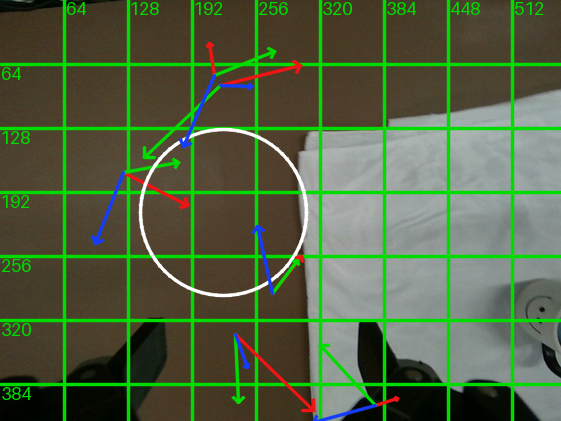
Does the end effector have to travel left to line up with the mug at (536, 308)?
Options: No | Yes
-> No
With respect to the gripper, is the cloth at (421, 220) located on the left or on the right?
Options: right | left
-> right
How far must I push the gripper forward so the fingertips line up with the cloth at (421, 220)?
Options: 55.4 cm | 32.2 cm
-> 32.2 cm
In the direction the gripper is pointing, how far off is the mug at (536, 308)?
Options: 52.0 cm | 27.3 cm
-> 27.3 cm
